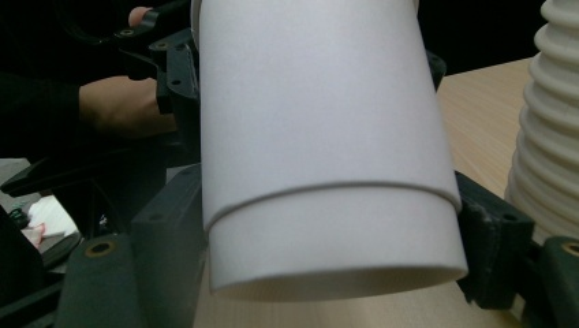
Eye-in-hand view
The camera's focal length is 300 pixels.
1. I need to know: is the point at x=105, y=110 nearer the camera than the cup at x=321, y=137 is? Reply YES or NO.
NO.
